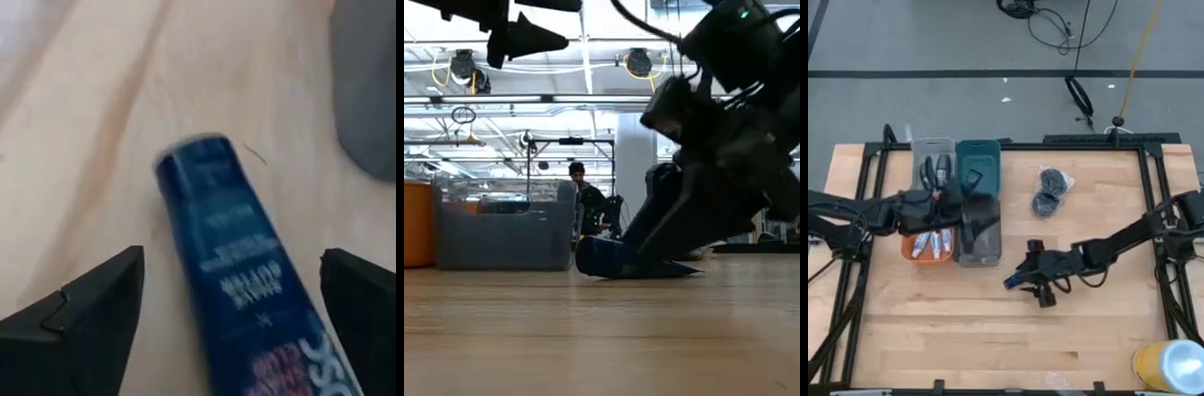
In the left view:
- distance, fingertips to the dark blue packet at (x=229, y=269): 6 mm
